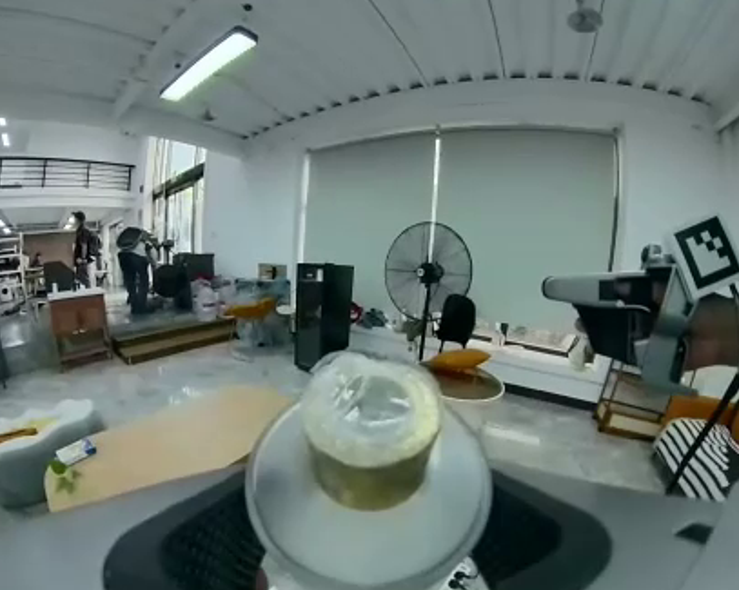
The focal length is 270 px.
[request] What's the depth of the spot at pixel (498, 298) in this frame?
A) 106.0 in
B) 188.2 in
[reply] A
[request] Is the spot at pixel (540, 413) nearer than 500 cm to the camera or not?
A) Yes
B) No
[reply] A
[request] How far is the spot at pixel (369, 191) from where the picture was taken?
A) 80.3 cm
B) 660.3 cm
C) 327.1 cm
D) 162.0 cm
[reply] C
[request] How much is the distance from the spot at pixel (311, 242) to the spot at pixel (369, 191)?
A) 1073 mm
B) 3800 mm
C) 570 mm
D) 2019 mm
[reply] A
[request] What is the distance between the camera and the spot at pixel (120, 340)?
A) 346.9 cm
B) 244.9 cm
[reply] B
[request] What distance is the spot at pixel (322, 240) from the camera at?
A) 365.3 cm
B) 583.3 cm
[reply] A
